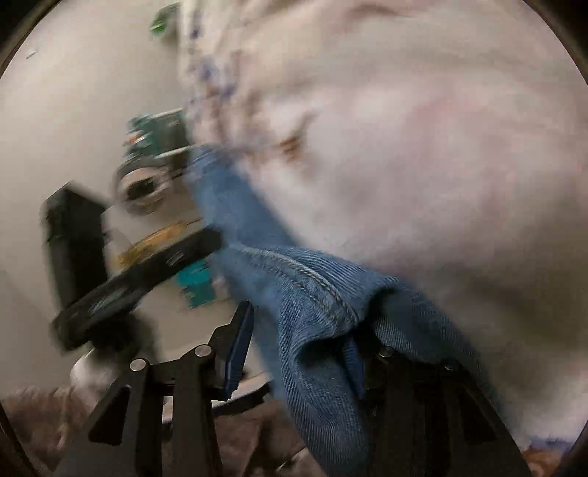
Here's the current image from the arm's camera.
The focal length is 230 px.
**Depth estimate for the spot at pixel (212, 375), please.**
around 6.9 cm

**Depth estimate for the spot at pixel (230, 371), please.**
around 7.2 cm

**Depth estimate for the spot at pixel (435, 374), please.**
around 6.1 cm

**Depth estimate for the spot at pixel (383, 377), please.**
around 6.5 cm

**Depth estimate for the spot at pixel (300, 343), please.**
around 9.1 cm

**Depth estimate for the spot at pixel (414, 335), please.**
around 7.7 cm

